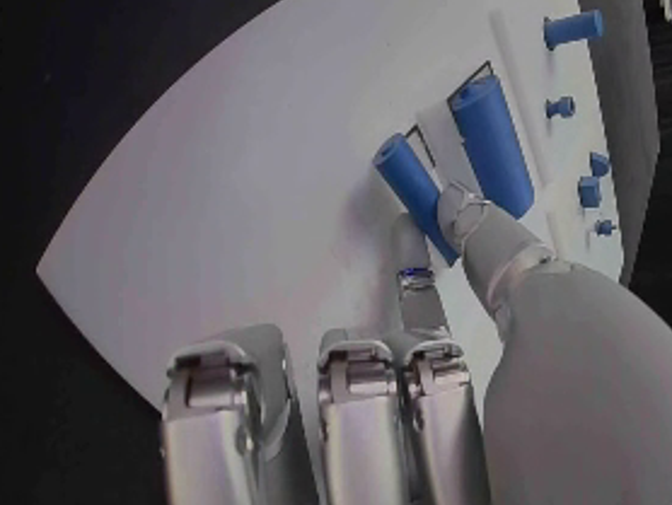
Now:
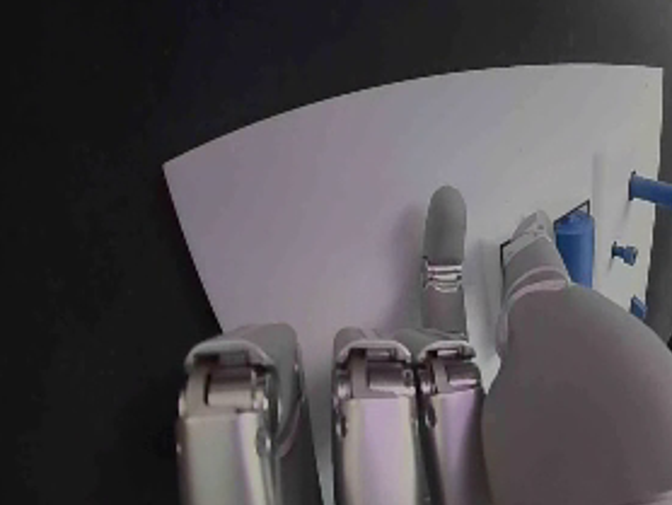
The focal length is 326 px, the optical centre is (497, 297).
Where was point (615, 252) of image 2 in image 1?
[550, 111]
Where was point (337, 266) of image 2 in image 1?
[217, 262]
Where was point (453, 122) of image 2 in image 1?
[296, 50]
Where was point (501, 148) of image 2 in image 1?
[365, 50]
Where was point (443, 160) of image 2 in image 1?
[297, 94]
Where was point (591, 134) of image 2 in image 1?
out of view
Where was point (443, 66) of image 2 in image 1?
[268, 2]
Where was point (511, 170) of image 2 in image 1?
[385, 67]
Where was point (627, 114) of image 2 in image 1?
out of view
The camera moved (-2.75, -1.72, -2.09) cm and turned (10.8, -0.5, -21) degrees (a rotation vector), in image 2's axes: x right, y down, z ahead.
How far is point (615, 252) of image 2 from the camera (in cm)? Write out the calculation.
Same point in image 1: (550, 111)
Lens distortion: too large to triangulate
Depth by eye ≈ 26.5 cm
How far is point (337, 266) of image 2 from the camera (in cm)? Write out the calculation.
Same point in image 1: (217, 262)
Lens distortion: too large to triangulate
Depth by eye ≈ 11.0 cm
